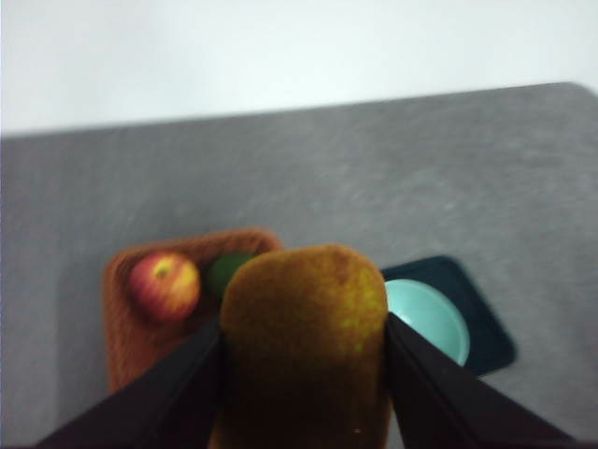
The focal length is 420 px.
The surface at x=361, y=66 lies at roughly 29.9 in from the camera.
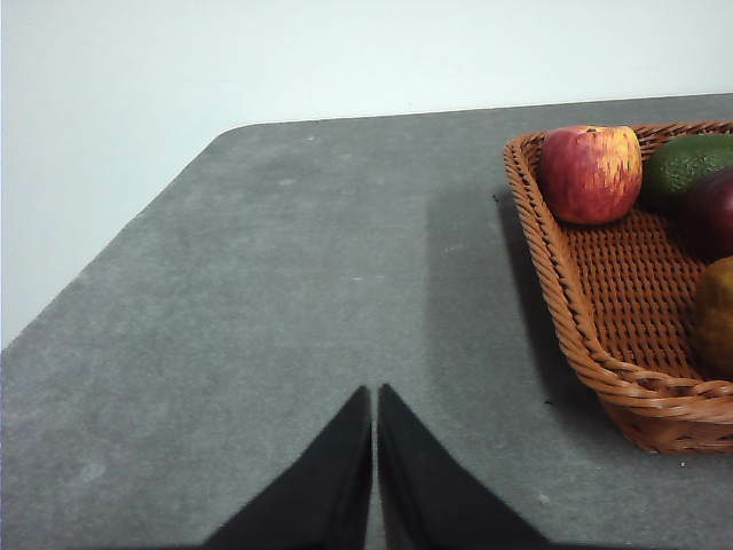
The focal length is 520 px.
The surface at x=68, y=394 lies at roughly 12.0 in from the camera.
